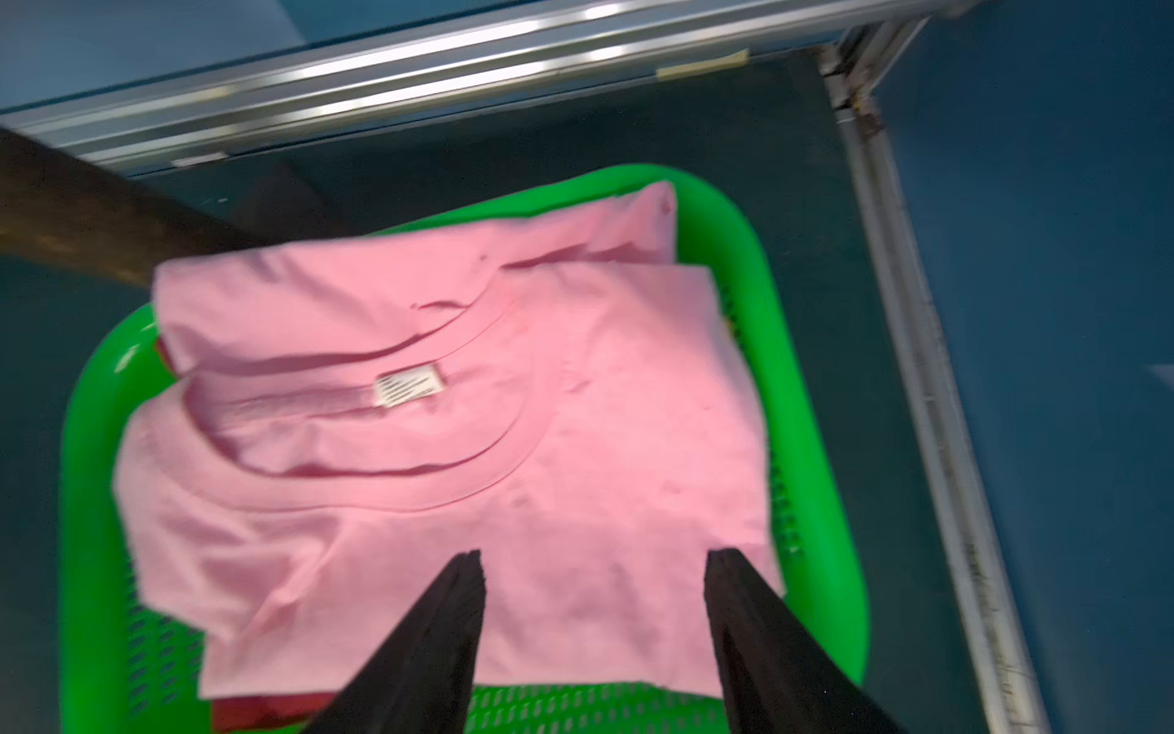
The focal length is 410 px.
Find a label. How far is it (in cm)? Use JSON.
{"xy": [413, 383], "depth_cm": 21.1}
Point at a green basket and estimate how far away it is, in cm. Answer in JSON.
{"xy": [128, 651], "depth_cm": 21.5}
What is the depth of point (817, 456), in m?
0.179
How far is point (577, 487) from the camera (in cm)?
20.9
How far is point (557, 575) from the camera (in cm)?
20.6
